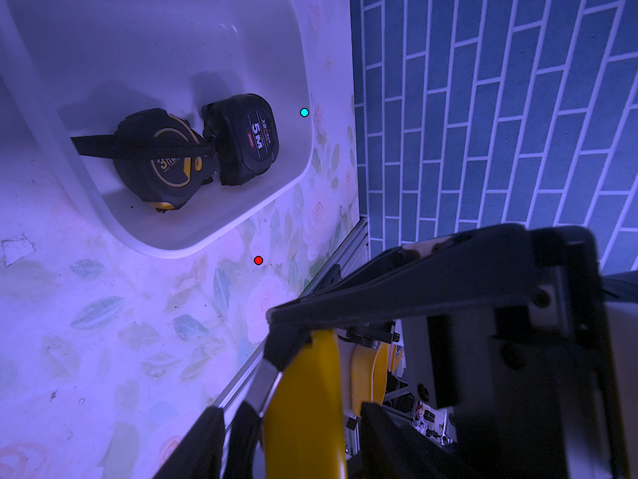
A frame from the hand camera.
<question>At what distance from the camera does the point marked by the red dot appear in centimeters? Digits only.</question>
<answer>34.3</answer>
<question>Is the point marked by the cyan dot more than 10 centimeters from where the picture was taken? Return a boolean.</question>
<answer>true</answer>
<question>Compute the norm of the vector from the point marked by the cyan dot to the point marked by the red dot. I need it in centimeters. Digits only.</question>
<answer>17.3</answer>
